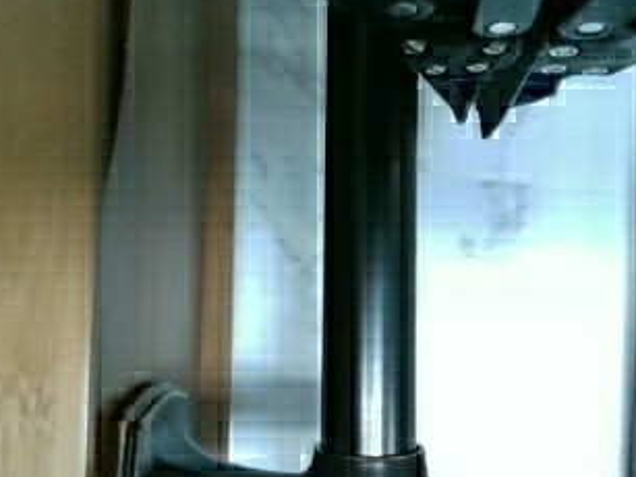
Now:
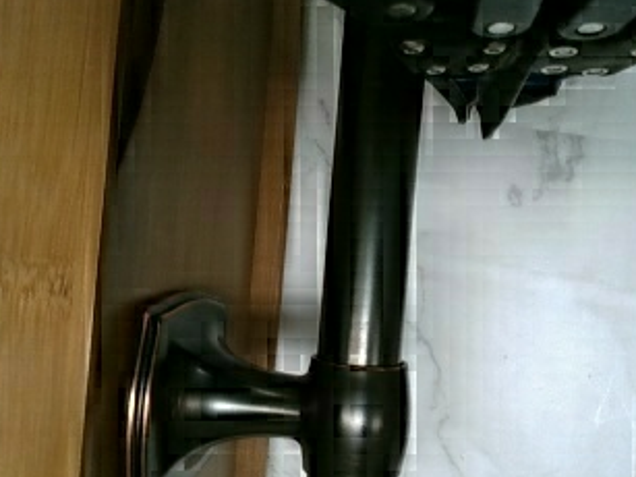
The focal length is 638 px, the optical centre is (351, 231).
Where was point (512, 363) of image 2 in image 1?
[481, 425]
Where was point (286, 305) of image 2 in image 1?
[237, 383]
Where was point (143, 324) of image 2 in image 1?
[121, 434]
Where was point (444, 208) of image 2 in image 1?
hidden
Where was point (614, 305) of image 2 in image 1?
[574, 354]
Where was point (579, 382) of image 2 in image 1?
[548, 438]
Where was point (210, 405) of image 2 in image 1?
out of view
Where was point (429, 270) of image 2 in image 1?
hidden
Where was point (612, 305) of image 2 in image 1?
[572, 354]
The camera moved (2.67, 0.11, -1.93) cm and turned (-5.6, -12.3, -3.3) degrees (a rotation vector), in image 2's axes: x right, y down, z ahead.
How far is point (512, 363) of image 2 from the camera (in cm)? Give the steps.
Match in image 1: (481, 425)
Lens distortion: small
Without the rotation = (481, 425) rotated by (5.6, 12.3, 3.3) degrees = (617, 381)
Disparity in x = 617 - 512 = 105 px
Pixels from centre = 617 - 351 = 266 px
Depth = (focal length × move right - pixels from centre × move ahead) / disparity = (638 × 2.67 - 266 × (-1.93)) / 105 = (1703.46 - (-513.38)) / 105 = 2216.84 / 105 = 21.1 cm
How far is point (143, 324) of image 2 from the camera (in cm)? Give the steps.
Match in image 1: (121, 434)
Lens distortion: small
Without the rotation = (121, 434) rotated by (5.6, 12.3, 3.3) degrees = (262, 350)
Disparity in x = 262 - 143 = 119 px
Pixels from centre = 262 - 351 = -89 px
Depth = (focal length × move right - pixels from centre × move ahead) / disparity = (638 × 2.67 - (-89) × (-1.93)) / 119 = (1703.46 - 171.77) / 119 = 1531.69 / 119 = 12.9 cm
